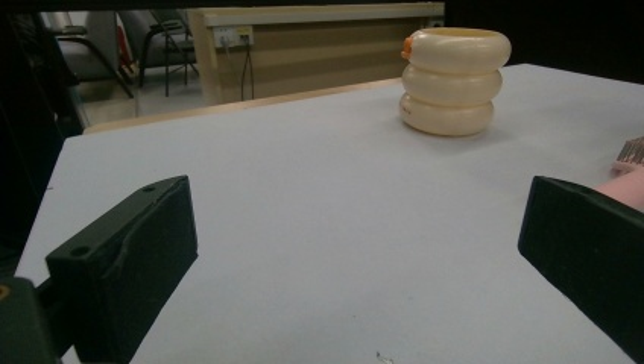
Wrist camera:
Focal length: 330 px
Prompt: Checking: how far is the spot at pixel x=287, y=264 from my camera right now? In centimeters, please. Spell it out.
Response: twenty centimetres

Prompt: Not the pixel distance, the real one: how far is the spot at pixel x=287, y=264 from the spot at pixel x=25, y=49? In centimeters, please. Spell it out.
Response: one hundred forty-two centimetres

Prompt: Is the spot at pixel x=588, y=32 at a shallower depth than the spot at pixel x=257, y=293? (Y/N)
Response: N

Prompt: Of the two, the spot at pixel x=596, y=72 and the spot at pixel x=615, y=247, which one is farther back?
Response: the spot at pixel x=596, y=72

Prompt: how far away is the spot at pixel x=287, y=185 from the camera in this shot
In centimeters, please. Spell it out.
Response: twenty-seven centimetres

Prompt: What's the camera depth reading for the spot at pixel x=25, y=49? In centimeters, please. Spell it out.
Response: one hundred ten centimetres

